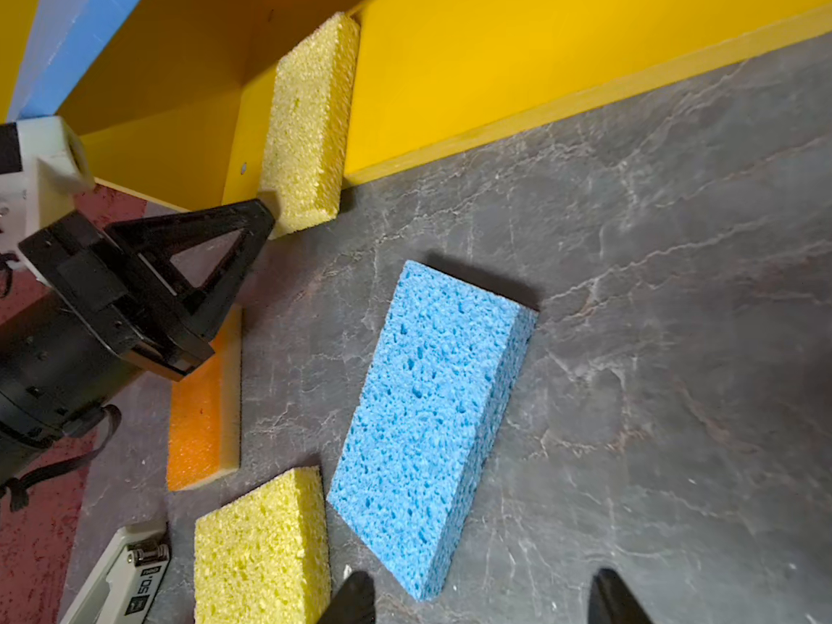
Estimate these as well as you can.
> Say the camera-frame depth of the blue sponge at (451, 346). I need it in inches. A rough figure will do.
8
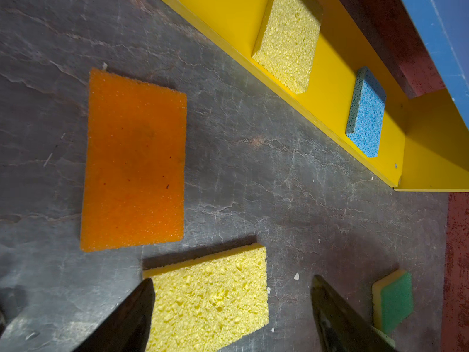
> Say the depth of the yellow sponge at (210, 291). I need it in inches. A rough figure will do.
7
